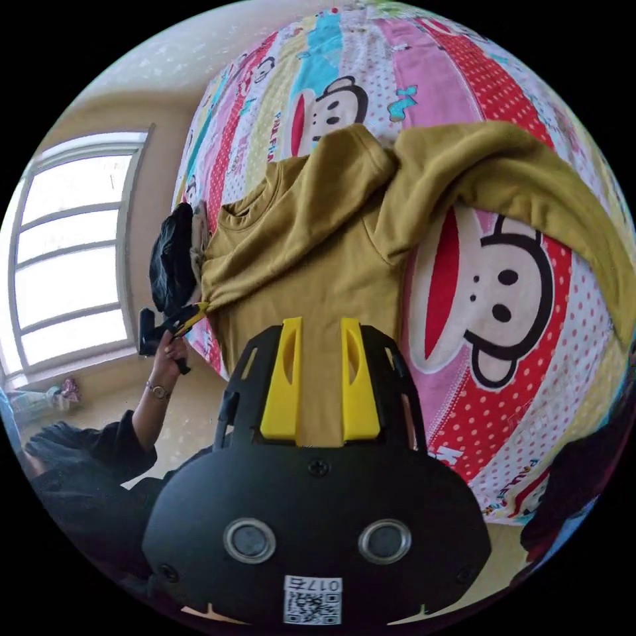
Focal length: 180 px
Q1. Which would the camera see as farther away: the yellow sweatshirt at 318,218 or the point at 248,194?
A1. the point at 248,194

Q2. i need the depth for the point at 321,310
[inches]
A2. 10.9 in

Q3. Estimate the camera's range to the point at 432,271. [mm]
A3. 182 mm

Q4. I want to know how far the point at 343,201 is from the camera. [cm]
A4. 20.6 cm

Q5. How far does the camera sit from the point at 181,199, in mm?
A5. 584 mm

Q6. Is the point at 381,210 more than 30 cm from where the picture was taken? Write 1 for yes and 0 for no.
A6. 0

